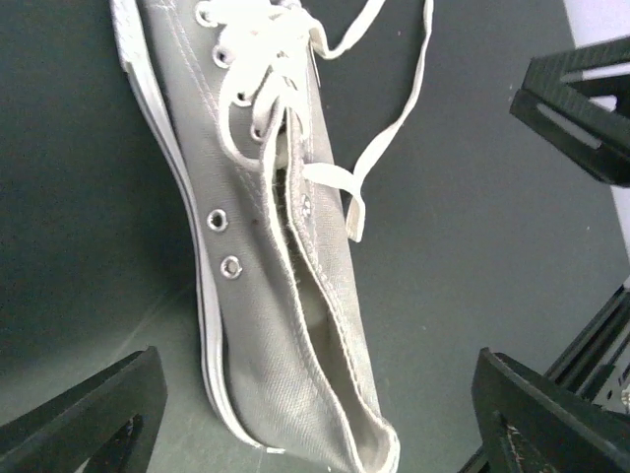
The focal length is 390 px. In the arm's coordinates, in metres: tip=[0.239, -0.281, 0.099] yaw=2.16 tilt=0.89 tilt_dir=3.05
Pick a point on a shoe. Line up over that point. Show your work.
Shoe: at (221, 71)
Going straight down, the gripper lands at: (200, 350)
Gap right in the image ≈ -0.013 m (measured in the arm's xy plane; from this camera angle, the point appears right of the landing spot)
Gap up in the image ≈ 0.101 m
Image right, in the arm's axes = (cos(yaw), sin(yaw)) = (cos(2.16), sin(2.16)) = (-0.556, 0.831)
Image up, in the arm's axes = (-sin(yaw), cos(yaw)) = (-0.831, -0.556)
Move = gap right × image right + gap up × image up = -0.013 × (-0.556, 0.831) + 0.101 × (-0.831, -0.556) = (-0.077, -0.067) m
Goal = tip + move = (0.239, -0.281) + (-0.077, -0.067) = (0.162, -0.348) m
Distance to move = √((-0.077)² + (-0.067)²) = 0.102 m
Already lined up (within 0.02 m)? 0.102 ≥ 0.02, so no
